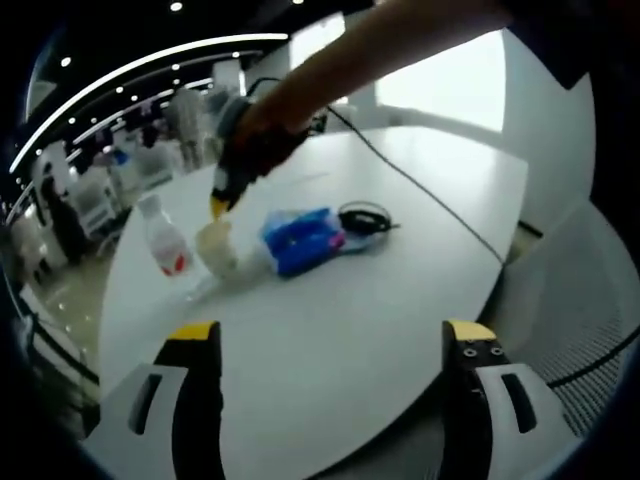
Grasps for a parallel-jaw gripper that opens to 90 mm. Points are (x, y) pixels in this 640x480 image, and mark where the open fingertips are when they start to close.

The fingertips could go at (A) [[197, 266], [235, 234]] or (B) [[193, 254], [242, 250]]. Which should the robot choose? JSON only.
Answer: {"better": "B", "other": "blocked"}

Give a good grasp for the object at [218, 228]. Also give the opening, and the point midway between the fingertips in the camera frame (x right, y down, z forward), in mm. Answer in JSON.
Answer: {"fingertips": [[194, 252], [242, 246]], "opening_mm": 86, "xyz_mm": [-170, 22, 293]}

